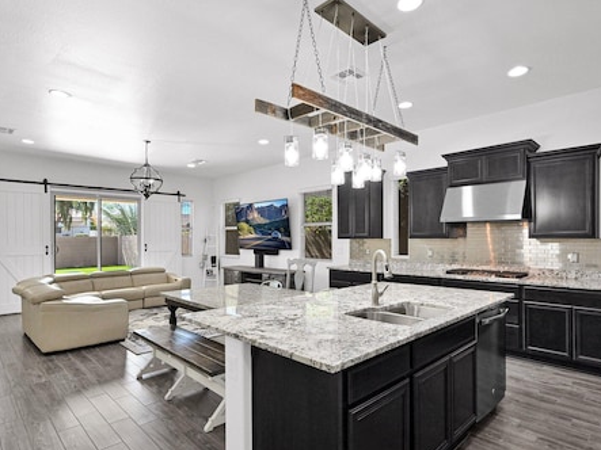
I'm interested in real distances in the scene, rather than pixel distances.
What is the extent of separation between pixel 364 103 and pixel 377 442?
3.45m

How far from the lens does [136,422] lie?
2677 mm

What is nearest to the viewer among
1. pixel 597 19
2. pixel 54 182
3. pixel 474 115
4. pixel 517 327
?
pixel 597 19

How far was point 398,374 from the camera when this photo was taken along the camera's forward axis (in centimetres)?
179

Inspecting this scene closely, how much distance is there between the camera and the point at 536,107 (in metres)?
4.40

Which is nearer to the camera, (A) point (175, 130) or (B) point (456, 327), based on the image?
(B) point (456, 327)

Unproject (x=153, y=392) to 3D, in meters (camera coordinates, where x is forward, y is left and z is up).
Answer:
(3.20, 1.27, -1.45)

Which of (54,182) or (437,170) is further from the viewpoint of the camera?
(54,182)

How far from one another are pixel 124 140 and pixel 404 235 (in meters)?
4.52

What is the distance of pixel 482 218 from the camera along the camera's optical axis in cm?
437

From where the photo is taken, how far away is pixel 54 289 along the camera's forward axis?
4370mm

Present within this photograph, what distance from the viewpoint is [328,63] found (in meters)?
3.29

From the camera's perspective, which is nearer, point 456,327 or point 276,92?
point 456,327

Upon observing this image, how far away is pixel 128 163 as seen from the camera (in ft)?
24.6

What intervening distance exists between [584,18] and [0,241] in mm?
8246

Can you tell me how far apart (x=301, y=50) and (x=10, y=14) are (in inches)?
80.2

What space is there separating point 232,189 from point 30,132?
14.1 feet

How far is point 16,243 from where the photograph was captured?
21.6ft

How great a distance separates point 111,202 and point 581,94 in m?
8.16

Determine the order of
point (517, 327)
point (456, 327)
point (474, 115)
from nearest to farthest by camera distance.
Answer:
point (456, 327) → point (517, 327) → point (474, 115)

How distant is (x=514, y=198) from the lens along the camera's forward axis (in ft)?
13.8

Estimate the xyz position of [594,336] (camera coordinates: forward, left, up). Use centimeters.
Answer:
(353, -274, -105)

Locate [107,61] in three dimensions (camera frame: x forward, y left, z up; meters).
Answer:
(3.24, 1.65, 1.39)
